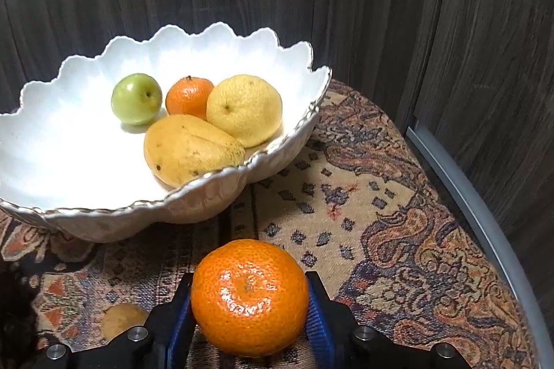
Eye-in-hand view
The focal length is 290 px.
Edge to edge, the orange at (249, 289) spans 1.6 inches.
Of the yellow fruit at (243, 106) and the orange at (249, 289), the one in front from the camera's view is the orange.
